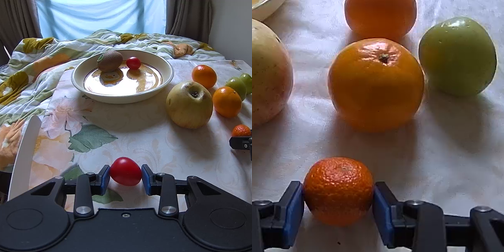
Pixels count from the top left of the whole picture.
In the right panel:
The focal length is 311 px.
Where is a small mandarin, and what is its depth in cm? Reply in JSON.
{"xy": [338, 191], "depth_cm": 12.4}
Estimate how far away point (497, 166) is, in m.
0.169
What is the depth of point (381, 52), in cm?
16.4
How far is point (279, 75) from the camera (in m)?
0.173
